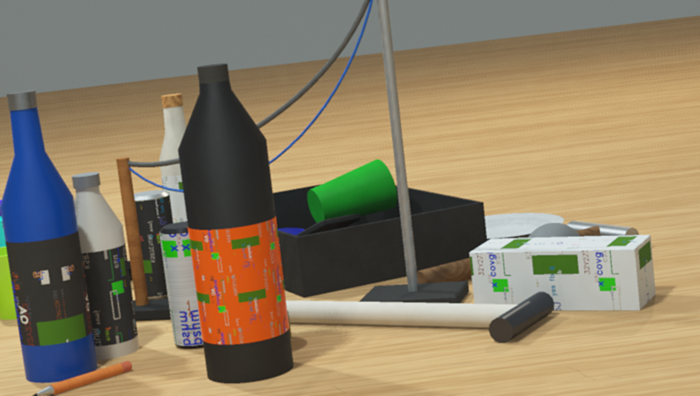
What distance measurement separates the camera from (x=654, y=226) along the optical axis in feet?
6.74

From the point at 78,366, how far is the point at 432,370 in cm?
38.3

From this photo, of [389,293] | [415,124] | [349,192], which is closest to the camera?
[389,293]

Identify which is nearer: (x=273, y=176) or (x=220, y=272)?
(x=220, y=272)

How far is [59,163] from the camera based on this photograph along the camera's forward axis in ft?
11.83

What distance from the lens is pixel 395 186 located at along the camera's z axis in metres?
2.10

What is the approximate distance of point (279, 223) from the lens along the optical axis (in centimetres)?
224.0

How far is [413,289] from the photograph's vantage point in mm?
1755

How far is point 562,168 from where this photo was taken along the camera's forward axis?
8.705 ft

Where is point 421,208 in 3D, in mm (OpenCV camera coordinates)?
(98, 14, 2102)

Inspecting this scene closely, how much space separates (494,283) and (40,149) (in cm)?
50.9

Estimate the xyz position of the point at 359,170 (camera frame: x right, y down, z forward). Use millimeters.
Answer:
(13, -38, 2110)

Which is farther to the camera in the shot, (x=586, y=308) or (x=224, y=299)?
(x=586, y=308)

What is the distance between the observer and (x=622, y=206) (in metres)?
2.23

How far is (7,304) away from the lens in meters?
1.92

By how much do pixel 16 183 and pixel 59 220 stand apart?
58mm

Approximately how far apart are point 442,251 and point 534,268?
0.29 m
